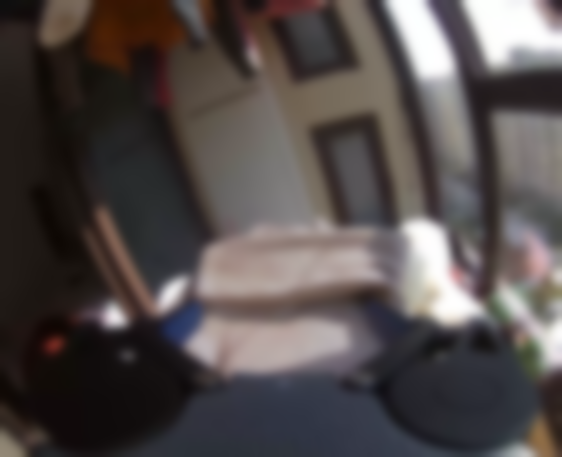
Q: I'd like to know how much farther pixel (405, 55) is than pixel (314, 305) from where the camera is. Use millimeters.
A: 901mm more distance.
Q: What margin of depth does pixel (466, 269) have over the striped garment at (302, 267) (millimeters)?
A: By about 913mm.
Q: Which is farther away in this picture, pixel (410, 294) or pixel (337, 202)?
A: Pixel (337, 202) is deeper.
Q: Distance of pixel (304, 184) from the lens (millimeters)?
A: Roughly 1668mm.
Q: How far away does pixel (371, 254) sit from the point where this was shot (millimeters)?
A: Roughly 299mm.
